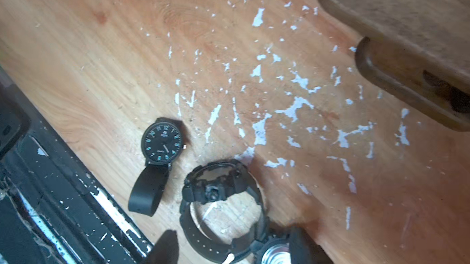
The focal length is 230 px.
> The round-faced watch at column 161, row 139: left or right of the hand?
My answer: left.
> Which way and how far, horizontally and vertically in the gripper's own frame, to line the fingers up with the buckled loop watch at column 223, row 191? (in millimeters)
Move the gripper 10 millimeters left and 36 millimeters down.
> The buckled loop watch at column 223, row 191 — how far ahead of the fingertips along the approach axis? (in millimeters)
Close to 62 millimeters.
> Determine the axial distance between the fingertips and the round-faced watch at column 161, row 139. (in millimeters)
Estimated 95 millimeters.
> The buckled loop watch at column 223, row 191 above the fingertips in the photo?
Yes.
